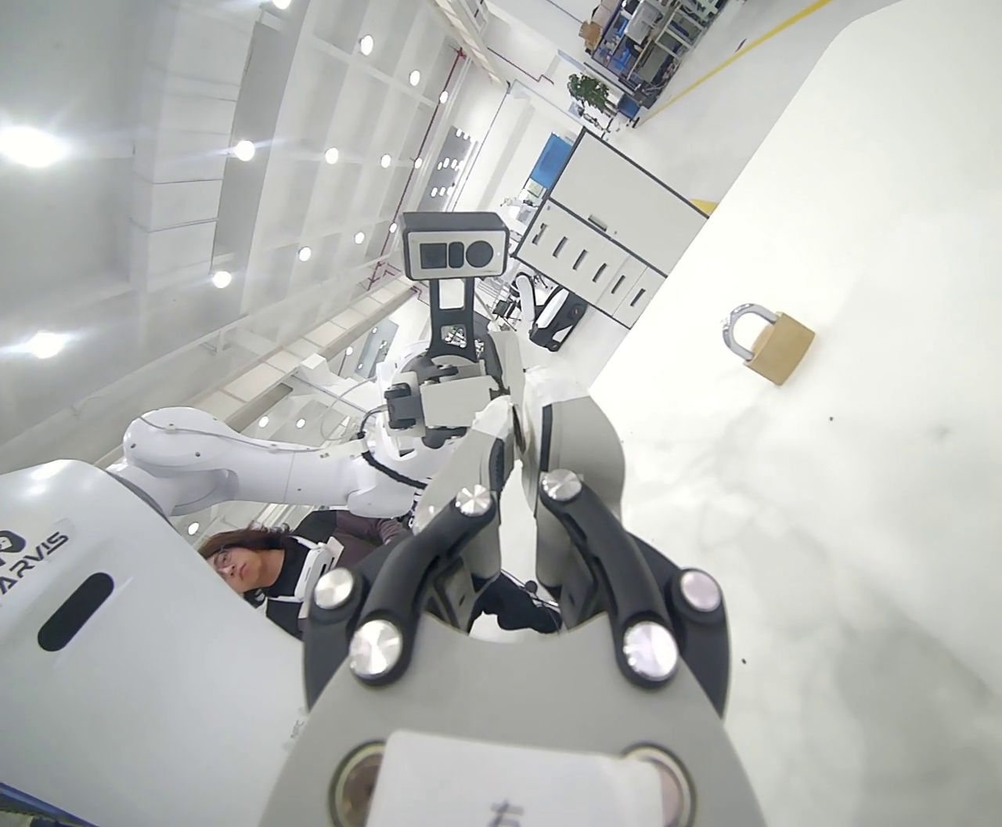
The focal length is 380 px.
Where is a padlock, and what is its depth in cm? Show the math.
Position in the image: (784, 340)
Edge pixels: (747, 366), (781, 312)
Apparent size = √((781 − 747)² + (366 − 312)²) = 64 px
Actual size ≈ 4.2 cm
Depth = focal length × actual size / apparent size = 380 × 4.2 / 64 = 24.9 cm
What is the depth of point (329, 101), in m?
3.659
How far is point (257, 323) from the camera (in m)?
4.397
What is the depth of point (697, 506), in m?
0.293
